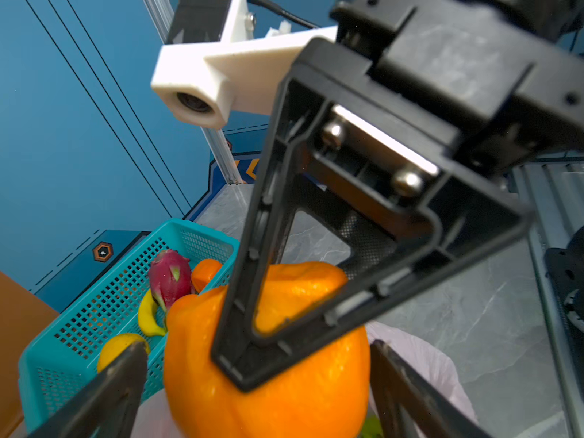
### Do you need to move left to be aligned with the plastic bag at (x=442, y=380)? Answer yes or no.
No.

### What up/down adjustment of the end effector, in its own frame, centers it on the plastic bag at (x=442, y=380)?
Down: 10 cm.

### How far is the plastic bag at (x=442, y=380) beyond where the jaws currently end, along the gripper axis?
5 cm.

